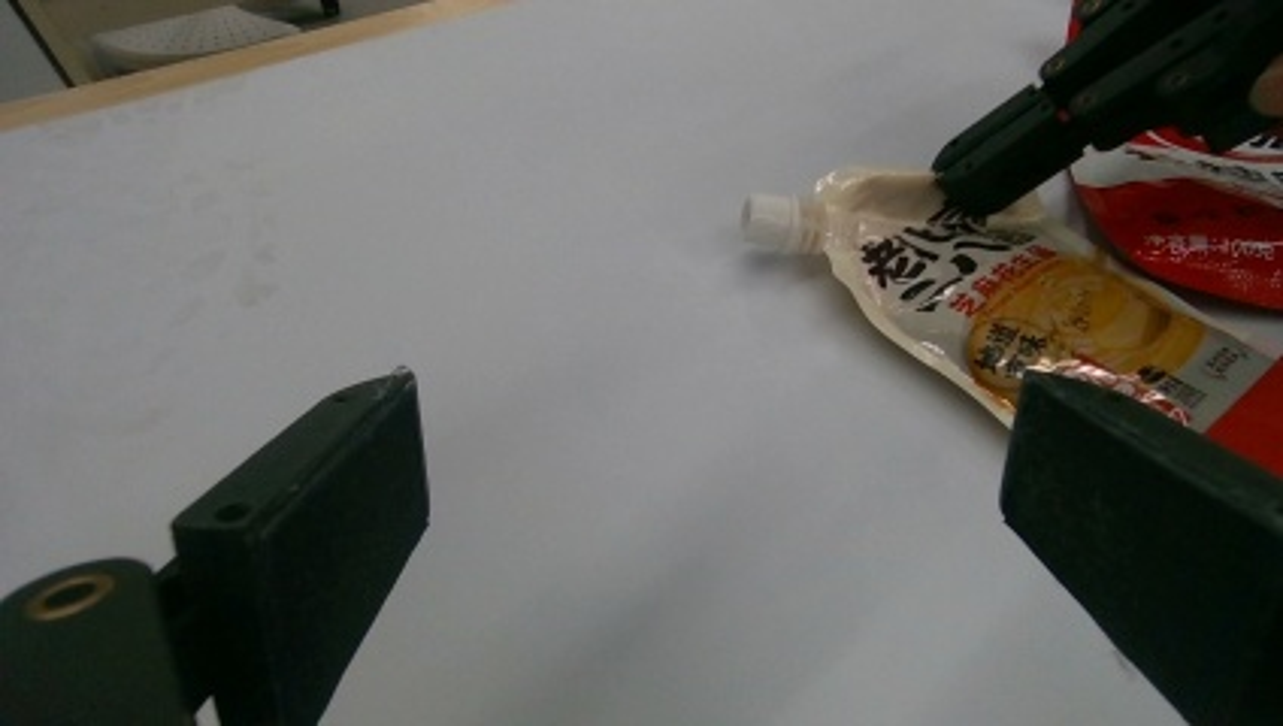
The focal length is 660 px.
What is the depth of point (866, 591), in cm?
16.0
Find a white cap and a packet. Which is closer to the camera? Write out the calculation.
White cap: pixel (773, 225), depth ≈ 23.1 cm
Packet: pixel (1003, 300), depth ≈ 20.5 cm
Comparison: 20.5 < 23.1
Answer: packet
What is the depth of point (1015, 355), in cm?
19.1
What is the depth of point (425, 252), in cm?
24.6
